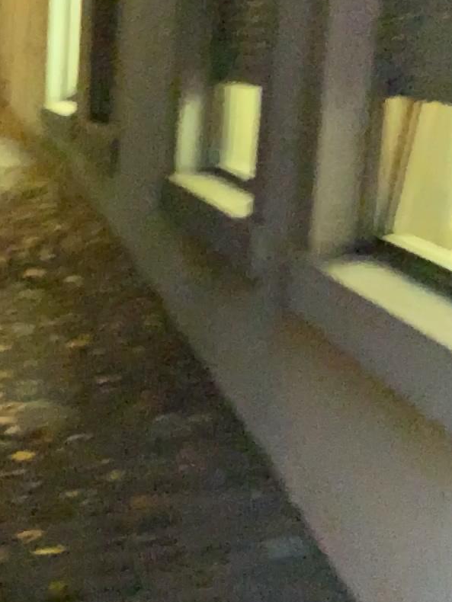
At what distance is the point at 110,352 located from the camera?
3.75 metres

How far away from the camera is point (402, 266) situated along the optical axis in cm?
259

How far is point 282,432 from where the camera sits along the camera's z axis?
2.73 metres

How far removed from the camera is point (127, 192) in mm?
4614

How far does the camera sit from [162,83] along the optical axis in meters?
4.15

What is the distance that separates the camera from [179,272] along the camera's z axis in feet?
12.3

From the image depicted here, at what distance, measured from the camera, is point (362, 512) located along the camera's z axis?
7.49 feet

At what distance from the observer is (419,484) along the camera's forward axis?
2047mm
